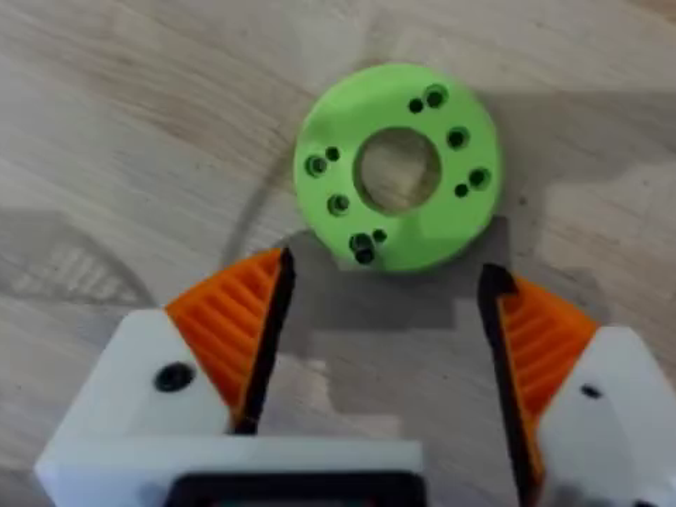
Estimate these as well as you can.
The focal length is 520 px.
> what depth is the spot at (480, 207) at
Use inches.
8.3 in
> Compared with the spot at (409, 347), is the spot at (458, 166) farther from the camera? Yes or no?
No
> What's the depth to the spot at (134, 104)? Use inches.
9.6 in
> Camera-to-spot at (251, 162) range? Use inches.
9.5 in
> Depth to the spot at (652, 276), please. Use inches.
8.9 in
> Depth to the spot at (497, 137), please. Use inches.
8.8 in
